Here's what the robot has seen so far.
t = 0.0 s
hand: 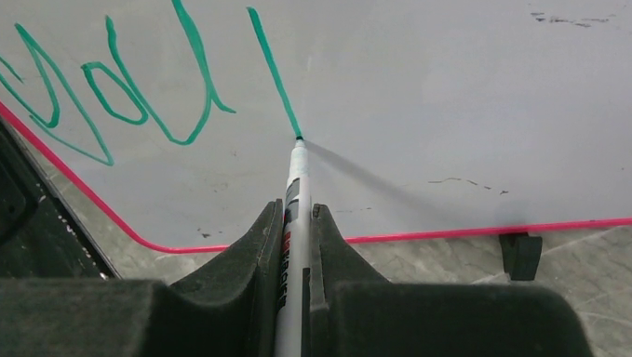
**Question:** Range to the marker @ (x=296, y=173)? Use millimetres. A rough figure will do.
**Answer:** 163 mm.

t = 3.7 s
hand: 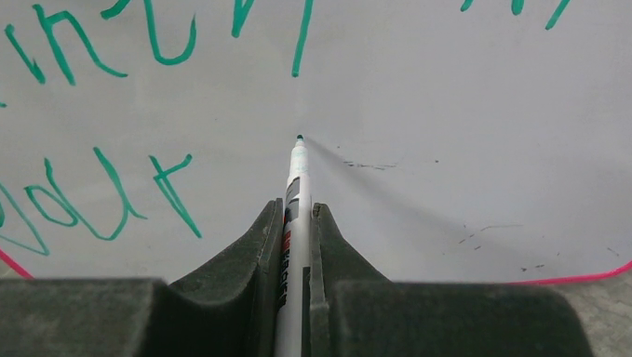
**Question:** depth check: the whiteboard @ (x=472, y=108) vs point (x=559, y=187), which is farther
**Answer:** Point (x=559, y=187) is farther.

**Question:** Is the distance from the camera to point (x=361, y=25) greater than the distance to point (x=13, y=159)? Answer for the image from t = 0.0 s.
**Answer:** no

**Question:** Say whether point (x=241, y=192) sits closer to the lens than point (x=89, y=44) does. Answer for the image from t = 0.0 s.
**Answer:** no

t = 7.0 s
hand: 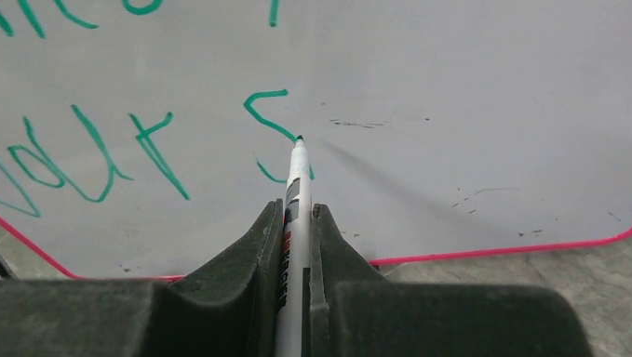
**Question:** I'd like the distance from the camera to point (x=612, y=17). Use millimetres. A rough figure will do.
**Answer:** Around 163 mm.

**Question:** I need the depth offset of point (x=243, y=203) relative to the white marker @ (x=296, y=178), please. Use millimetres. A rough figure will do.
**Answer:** Point (x=243, y=203) sits 97 mm further back.

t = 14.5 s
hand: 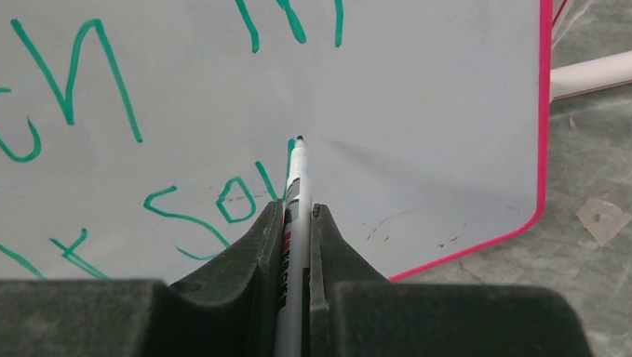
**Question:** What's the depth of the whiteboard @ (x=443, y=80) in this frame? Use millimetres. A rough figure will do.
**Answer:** It's about 205 mm away.

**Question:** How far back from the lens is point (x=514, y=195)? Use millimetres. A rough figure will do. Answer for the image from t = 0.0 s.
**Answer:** Roughly 212 mm from the viewpoint.

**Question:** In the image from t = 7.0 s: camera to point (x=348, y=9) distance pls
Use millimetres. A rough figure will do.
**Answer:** 161 mm or so.

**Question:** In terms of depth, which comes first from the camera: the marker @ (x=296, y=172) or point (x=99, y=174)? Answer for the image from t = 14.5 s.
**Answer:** The marker @ (x=296, y=172), I think.

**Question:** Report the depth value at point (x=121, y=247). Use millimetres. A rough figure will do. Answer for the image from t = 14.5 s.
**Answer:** 242 mm from the camera.

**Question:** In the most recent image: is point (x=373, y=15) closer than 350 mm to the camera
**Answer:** yes

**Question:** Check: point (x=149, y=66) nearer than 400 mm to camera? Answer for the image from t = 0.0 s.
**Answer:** yes

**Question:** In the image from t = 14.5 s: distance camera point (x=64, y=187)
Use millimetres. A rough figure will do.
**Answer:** It's roughly 207 mm from the lens.

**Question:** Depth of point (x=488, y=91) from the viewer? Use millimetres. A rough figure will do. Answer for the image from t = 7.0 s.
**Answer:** Approximately 192 mm.

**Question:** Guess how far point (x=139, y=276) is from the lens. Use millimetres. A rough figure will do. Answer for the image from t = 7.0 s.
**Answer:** Estimated at 322 mm.

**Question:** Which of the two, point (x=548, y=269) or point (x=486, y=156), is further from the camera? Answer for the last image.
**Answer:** That would be point (x=548, y=269).

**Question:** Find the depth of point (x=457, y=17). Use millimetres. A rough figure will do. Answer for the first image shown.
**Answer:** Somewhere near 141 mm.

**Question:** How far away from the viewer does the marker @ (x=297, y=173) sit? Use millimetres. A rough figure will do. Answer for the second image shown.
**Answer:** Roughly 163 mm from the viewpoint.

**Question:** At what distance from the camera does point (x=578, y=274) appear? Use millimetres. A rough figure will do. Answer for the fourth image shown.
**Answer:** Estimated at 307 mm.

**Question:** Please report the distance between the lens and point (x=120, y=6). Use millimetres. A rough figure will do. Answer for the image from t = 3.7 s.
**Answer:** Approximately 155 mm.

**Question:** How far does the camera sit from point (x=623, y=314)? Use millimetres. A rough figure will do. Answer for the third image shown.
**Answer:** Looks like 287 mm.

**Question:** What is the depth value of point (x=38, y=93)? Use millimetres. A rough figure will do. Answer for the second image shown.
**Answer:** It's 185 mm away.

